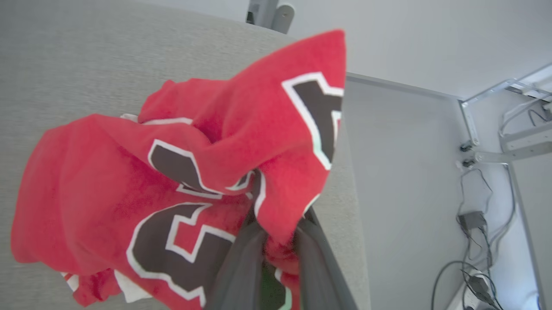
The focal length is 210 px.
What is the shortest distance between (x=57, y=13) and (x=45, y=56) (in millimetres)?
70

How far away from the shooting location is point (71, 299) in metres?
0.163

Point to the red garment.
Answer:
(86,180)

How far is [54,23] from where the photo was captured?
233 millimetres

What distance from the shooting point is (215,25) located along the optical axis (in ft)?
0.980

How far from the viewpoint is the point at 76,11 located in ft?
0.818

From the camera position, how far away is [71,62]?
222 mm

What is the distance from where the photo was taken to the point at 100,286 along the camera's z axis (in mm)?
158

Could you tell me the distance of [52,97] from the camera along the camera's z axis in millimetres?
203

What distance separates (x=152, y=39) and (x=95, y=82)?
0.090 m

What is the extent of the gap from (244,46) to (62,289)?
1.060 feet

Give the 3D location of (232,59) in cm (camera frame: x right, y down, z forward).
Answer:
(-6.0, -13.0, 29.8)

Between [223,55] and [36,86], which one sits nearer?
[36,86]

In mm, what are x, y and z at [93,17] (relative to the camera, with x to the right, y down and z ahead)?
(-224, -167, 253)

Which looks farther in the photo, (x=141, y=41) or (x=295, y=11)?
(x=295, y=11)

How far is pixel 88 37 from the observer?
0.787 ft

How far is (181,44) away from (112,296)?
0.287 m

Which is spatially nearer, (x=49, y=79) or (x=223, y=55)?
(x=49, y=79)
